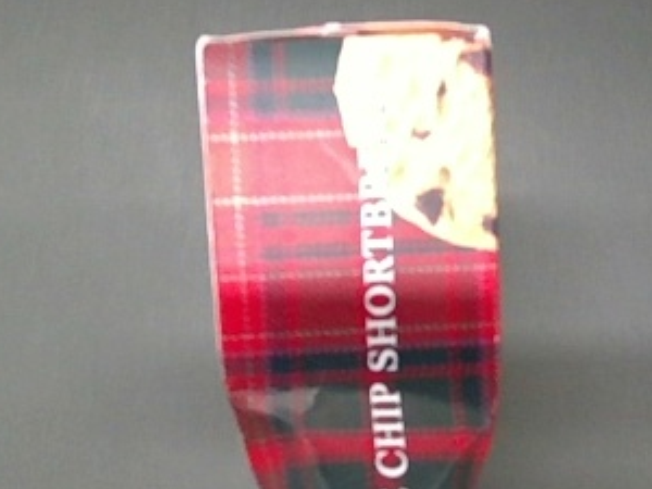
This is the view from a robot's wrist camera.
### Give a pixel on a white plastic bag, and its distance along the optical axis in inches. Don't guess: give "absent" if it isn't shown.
absent

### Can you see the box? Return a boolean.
True

